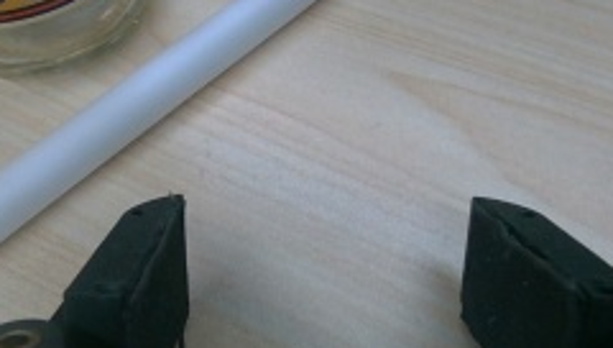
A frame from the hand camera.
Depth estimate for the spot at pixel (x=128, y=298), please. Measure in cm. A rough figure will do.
6 cm.
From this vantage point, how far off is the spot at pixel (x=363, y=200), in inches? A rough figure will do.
Approximately 5 in.
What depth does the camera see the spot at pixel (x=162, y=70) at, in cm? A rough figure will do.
It's 13 cm away.
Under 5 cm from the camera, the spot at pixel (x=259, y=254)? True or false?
False
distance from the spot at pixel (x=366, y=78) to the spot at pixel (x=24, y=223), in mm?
roughly 85 mm
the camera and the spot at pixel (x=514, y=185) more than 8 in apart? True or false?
False
